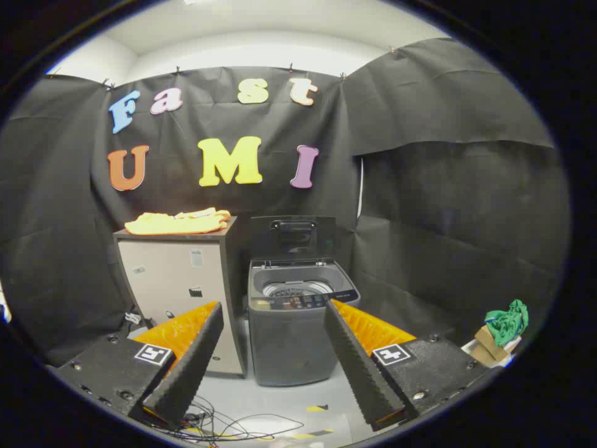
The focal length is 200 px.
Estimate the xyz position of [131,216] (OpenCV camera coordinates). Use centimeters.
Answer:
(-102.1, -6.1, 91.3)

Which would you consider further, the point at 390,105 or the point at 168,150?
the point at 168,150

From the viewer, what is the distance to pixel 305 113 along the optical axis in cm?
106.0

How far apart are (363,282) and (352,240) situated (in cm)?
30.8

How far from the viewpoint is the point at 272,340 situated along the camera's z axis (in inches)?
19.76

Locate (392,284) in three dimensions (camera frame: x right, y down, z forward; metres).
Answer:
(0.525, 0.376, 0.970)

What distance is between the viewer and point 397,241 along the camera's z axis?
37.82 inches

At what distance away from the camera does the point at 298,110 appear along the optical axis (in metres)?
1.04

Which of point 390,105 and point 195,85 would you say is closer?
point 390,105

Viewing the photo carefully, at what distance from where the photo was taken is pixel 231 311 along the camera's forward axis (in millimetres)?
526

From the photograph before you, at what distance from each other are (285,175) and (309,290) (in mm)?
737

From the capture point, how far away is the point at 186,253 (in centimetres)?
47.8

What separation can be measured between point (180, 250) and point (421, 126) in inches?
40.00

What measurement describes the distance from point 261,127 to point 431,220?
3.424ft

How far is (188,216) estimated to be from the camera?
658mm

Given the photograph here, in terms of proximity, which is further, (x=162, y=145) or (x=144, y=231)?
(x=162, y=145)

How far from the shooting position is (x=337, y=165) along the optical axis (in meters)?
1.18
